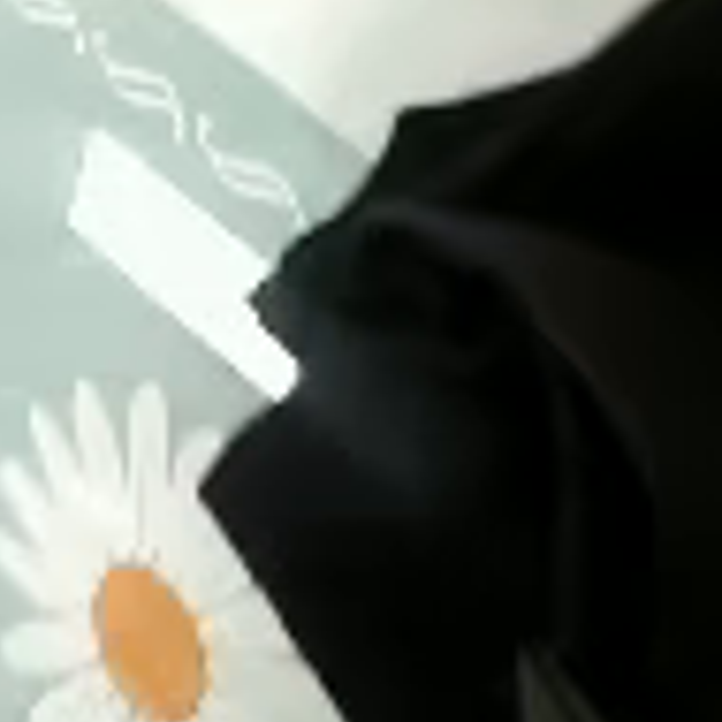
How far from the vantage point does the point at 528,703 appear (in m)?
0.197

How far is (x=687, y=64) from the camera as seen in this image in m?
0.245

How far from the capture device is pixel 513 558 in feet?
0.897

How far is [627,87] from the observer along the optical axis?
0.253 m

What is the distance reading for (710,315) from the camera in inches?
9.82

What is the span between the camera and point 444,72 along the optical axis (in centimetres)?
29.7

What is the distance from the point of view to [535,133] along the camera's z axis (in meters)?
0.264

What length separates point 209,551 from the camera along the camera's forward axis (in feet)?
1.232

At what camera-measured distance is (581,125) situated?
25.8cm
